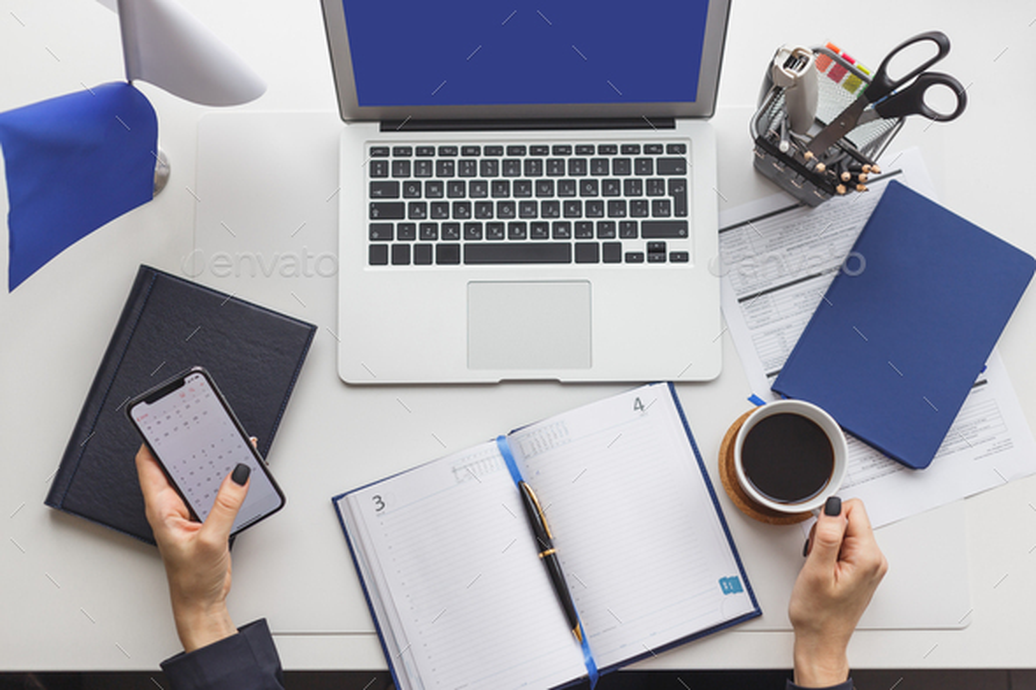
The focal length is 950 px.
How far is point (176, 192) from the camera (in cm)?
82.6
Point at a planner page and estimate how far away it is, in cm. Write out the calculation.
Position in the image: (631, 522)
Edge pixels: (585, 409), (680, 638)
Span in the image = √((680 − 585)² + (638 − 409)²) = 248 px
True span ≈ 20.4 cm
Distance from the camera = focal length × true span ÷ span in the image = 950 × 20.4 ÷ 248 = 78.1 cm
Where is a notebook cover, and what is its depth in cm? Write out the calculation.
Position in the image: (160, 353)
Edge pixels: (48, 504), (262, 308)
Span in the image = √((262 − 48)² + (504 − 308)²) = 290 px
True span ≈ 24.2 cm
Distance from the camera = focal length × true span ÷ span in the image = 950 × 24.2 ÷ 290 = 79.3 cm
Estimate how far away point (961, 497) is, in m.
0.79
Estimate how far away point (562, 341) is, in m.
0.80
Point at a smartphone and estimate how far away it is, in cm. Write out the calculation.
Position in the image: (202, 446)
Edge pixels: (155, 387), (262, 518)
Span in the image = √((262 − 155)² + (518 − 387)²) = 169 px
True span ≈ 13.6 cm
Distance from the camera = focal length × true span ÷ span in the image = 950 × 13.6 ÷ 169 = 76.4 cm
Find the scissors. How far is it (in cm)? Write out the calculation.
Position in the image: (896, 95)
Edge pixels: (810, 144), (949, 51)
Span in the image = √((949 − 810)² + (144 − 51)²) = 167 px
True span ≈ 12.4 cm
Distance from the camera = focal length × true span ÷ span in the image = 950 × 12.4 ÷ 167 = 70.5 cm
